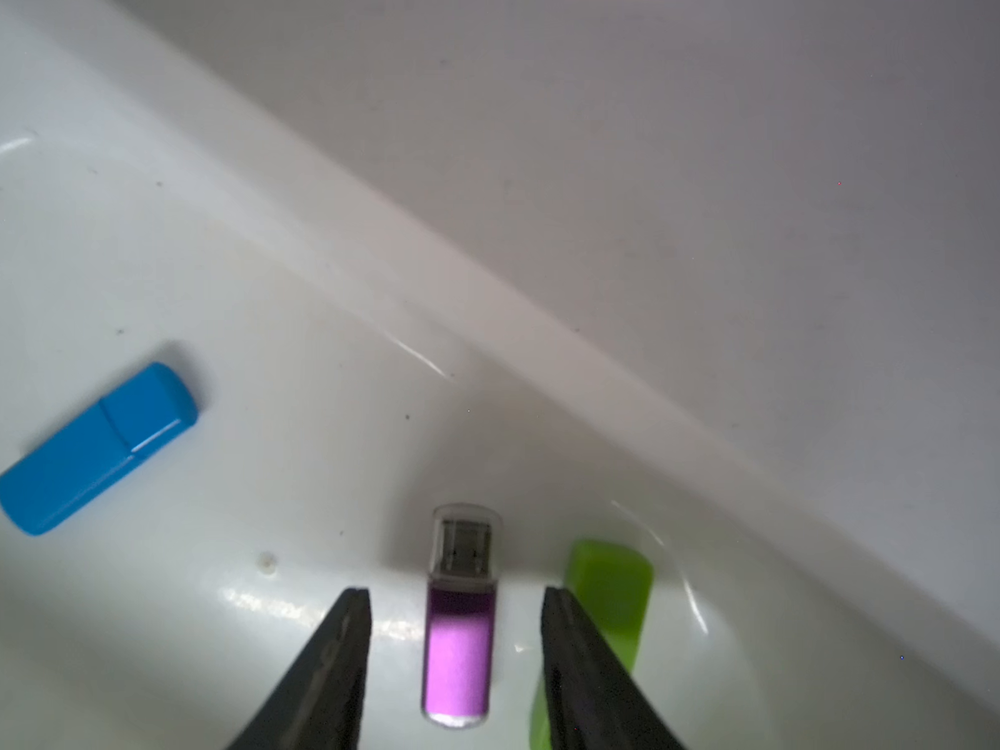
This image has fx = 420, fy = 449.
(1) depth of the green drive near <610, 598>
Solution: 10.1 cm.
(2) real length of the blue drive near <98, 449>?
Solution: 5.3 cm.
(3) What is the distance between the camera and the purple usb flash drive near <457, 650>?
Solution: 10.2 cm.
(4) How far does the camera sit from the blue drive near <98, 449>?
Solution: 10.3 cm.
